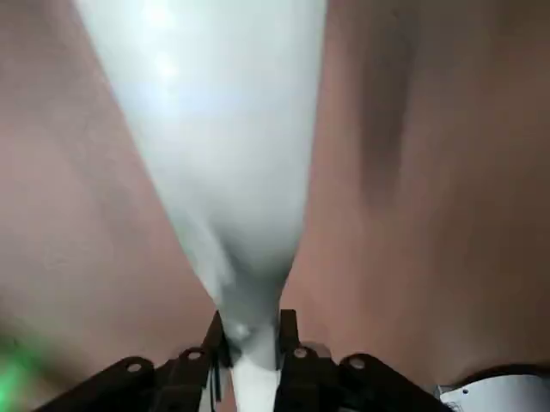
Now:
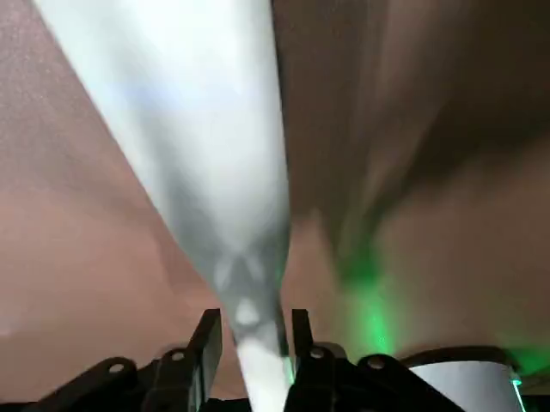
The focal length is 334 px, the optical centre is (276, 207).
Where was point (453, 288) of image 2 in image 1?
[478, 326]
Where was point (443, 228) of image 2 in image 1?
[458, 299]
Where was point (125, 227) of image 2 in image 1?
[303, 316]
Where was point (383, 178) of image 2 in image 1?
[422, 284]
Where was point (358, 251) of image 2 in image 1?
[417, 314]
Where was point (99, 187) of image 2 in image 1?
[298, 302]
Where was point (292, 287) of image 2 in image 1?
[383, 335]
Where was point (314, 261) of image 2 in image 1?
[394, 321]
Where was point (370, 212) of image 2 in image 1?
[419, 296]
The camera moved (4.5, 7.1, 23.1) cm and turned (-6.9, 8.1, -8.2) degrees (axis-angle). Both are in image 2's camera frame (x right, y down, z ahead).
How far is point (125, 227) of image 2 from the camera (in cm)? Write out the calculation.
In image 1: (303, 316)
Lens distortion: small
With the camera's turn undone = (303, 316) rotated by (6.9, -8.1, 8.2) degrees = (243, 272)
Shift in x = 243 - 125 = 118 px
Pixels from centre = 243 - 276 = -33 px
Depth = (focal length * move right - pixels from centre * move ahead) / shift = (334 * 4.5 - (-33) * 23.1) / 118 = (1503 - (-762.3)) / 118 = 2265.3 / 118 = 19.2 cm
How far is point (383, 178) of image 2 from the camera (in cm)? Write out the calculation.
In image 1: (422, 284)
Lens distortion: small
With the camera's turn undone = (422, 284) rotated by (6.9, -8.1, 8.2) degrees = (358, 255)
Shift in y = 255 - 178 = 77 px
Pixels from centre = 255 - 207 = 48 px
Depth = (focal length * move down - pixels from centre * move ahead) / shift = (334 * 7.1 - 48 * 23.1) / 77 = (2371.4 - 1108.8) / 77 = 1262.6 / 77 = 16.4 cm
